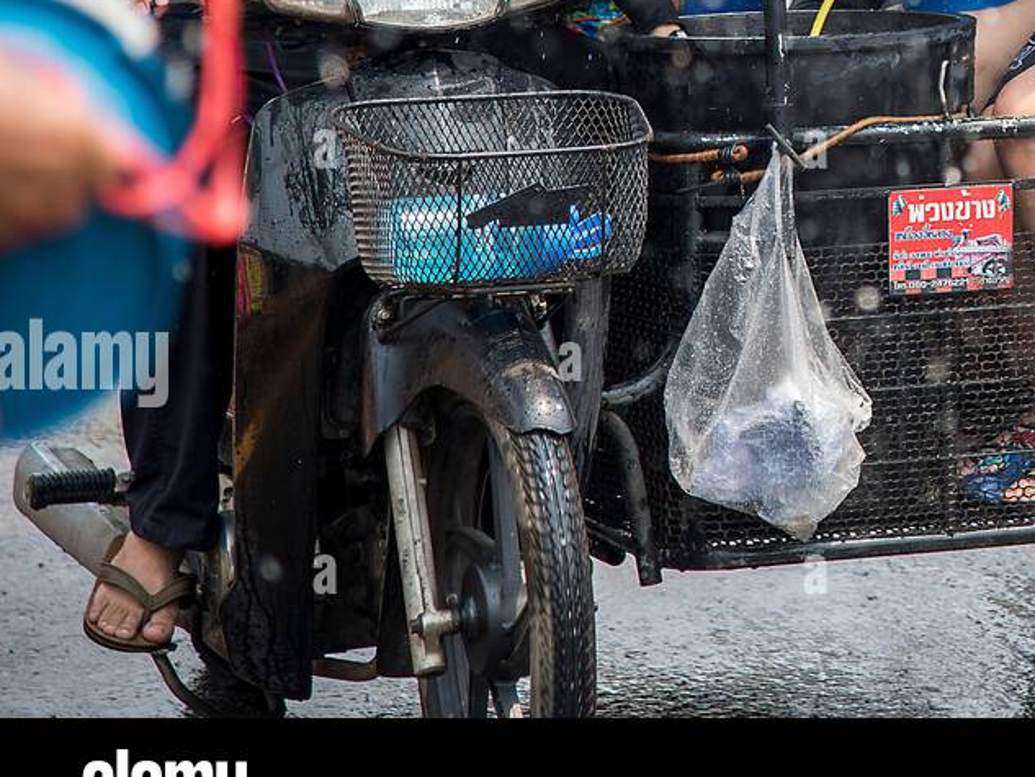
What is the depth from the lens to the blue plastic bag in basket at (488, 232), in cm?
649.2
